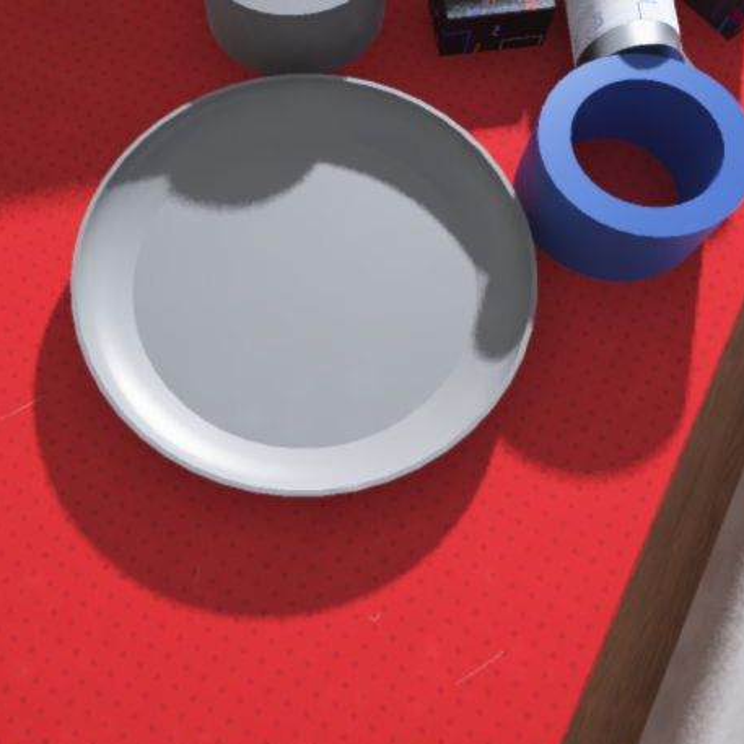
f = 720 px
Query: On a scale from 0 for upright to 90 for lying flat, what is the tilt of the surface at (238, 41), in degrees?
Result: 0
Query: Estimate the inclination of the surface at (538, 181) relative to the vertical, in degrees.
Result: 0
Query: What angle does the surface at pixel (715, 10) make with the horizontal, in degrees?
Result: 90
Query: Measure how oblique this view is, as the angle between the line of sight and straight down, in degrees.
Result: 19
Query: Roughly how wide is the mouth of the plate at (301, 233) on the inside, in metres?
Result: 0.234
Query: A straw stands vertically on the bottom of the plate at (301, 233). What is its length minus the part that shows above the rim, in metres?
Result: 0.019
